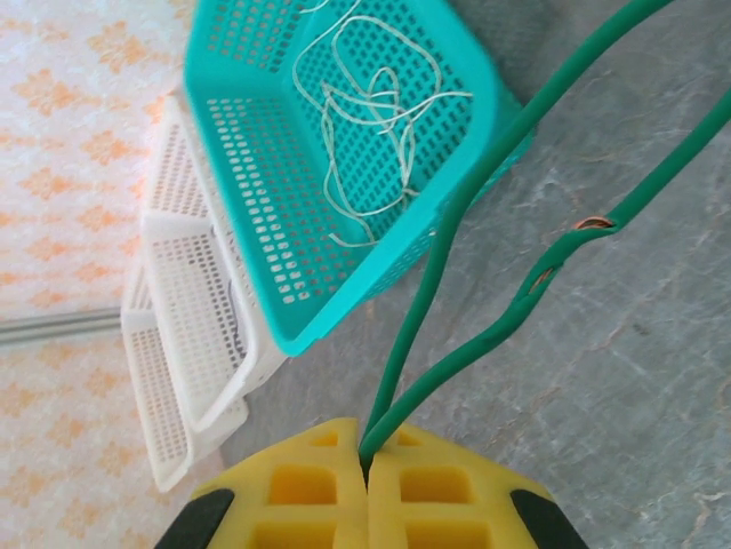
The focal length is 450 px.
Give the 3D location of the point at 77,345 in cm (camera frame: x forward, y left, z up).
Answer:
(82.7, 54.7, -14.0)

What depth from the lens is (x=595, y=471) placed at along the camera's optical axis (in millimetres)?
274

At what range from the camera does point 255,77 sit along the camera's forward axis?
487 mm

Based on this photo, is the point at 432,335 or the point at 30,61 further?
the point at 30,61

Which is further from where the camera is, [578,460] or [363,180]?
[363,180]

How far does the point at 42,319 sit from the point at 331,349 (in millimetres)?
629

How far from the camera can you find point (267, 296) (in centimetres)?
36.9

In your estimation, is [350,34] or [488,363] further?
[350,34]

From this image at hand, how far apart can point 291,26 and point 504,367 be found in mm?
395

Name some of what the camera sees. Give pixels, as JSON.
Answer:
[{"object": "green cable", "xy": [511, 317]}]

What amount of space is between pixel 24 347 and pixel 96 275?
18.9cm

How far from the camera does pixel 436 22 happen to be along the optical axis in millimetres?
205

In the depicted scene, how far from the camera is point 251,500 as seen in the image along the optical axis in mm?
62

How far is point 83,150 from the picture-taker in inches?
21.67

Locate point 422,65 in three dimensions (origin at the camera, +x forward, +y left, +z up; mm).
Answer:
(345, -40, 159)

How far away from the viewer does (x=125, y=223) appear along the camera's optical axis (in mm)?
688

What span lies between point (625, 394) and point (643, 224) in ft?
0.320

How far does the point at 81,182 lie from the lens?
0.590 meters
